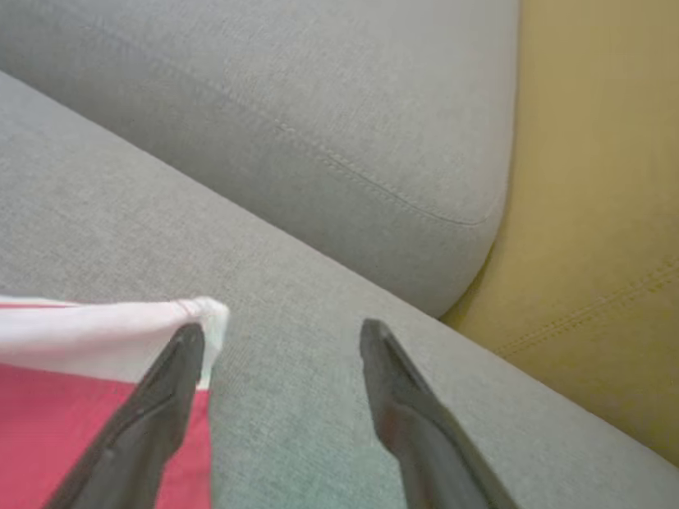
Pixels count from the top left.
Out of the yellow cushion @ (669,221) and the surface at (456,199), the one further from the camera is the surface at (456,199).
